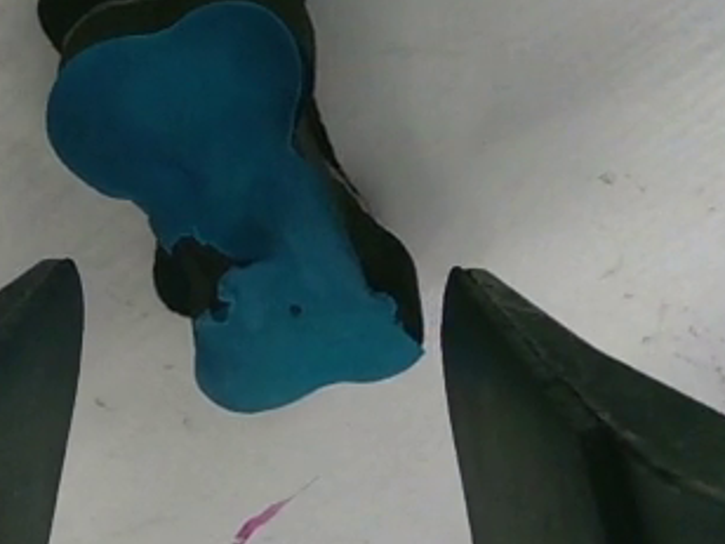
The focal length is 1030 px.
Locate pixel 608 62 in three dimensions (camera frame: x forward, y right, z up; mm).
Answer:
(164, 39, 33)

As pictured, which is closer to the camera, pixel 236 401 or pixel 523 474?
pixel 523 474

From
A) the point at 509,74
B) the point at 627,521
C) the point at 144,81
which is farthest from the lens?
the point at 509,74

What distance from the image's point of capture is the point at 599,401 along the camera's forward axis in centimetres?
9.5

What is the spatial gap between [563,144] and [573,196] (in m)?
0.011

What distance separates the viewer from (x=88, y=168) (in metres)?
0.134

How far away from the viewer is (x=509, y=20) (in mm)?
156

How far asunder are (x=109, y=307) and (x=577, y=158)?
3.32 inches

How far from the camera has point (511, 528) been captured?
0.112 meters

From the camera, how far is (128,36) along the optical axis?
12.7cm

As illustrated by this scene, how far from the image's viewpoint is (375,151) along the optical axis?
16.7 cm

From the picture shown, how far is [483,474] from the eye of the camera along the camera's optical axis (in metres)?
0.126

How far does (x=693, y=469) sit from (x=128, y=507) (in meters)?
0.153

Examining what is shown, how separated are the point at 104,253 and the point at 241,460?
56 mm

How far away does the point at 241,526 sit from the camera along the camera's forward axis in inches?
8.53

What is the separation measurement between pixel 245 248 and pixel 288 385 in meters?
0.031

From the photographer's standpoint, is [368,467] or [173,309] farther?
[368,467]

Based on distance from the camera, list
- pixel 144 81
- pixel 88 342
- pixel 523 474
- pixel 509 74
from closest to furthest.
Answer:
pixel 523 474
pixel 144 81
pixel 509 74
pixel 88 342

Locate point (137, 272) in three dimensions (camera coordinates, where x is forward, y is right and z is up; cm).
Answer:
(17.5, -3.9, 0.0)

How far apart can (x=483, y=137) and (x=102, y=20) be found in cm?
6.7

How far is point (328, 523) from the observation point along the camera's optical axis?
0.220 meters

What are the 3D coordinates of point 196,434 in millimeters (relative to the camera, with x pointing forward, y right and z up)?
(200, -32, -31)

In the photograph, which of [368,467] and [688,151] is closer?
[688,151]
